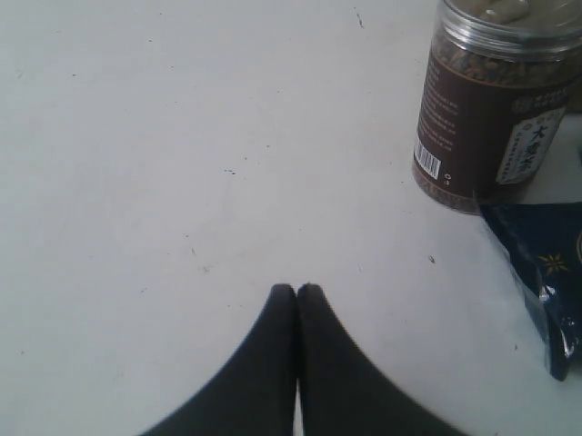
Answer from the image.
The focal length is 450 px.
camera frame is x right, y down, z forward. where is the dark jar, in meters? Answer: (0.098, -0.042, 0.216)
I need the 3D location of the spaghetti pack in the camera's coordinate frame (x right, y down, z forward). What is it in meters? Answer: (0.120, 0.040, 0.211)
